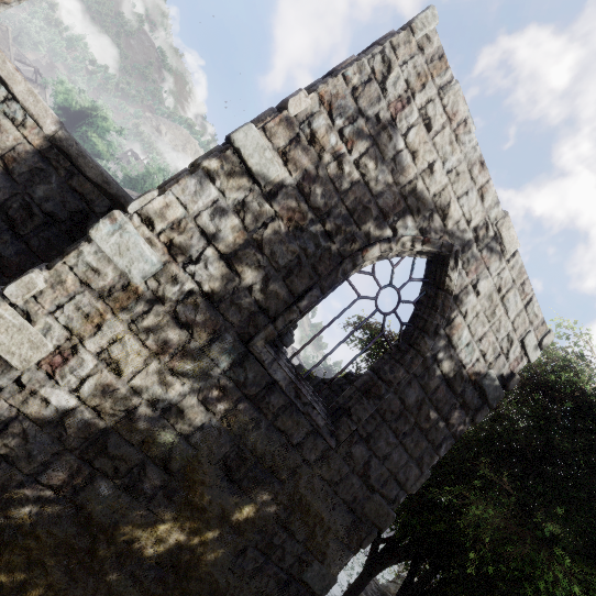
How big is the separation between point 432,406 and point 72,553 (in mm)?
5116

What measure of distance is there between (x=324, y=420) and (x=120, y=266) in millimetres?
3265

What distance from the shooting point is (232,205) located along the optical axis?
3968 millimetres

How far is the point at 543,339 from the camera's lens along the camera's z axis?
6.59 meters

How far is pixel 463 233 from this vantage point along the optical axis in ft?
17.6

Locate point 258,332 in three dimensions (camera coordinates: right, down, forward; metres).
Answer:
(-0.47, 0.41, 4.32)

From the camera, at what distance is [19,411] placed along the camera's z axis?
355cm

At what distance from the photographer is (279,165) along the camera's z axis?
161 inches

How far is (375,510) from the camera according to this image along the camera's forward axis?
5.62 metres

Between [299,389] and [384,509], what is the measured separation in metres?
2.75

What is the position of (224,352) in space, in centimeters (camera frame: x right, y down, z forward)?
(-87, 64, 425)

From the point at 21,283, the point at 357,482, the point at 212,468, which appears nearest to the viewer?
the point at 21,283

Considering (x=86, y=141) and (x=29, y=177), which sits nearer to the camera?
(x=29, y=177)

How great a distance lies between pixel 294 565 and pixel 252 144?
5782 millimetres

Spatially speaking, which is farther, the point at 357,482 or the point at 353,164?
the point at 357,482

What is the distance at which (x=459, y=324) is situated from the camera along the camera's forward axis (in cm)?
568

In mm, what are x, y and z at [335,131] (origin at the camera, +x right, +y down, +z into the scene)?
(472, -2060, 4276)

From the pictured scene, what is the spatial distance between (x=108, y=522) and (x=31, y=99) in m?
4.92

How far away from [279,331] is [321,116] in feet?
8.76

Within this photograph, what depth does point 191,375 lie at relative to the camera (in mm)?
4130

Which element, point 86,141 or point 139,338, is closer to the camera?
point 139,338

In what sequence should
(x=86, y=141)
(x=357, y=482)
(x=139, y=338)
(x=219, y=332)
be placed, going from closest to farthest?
(x=139, y=338) → (x=219, y=332) → (x=357, y=482) → (x=86, y=141)

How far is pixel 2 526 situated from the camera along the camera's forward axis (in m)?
3.67
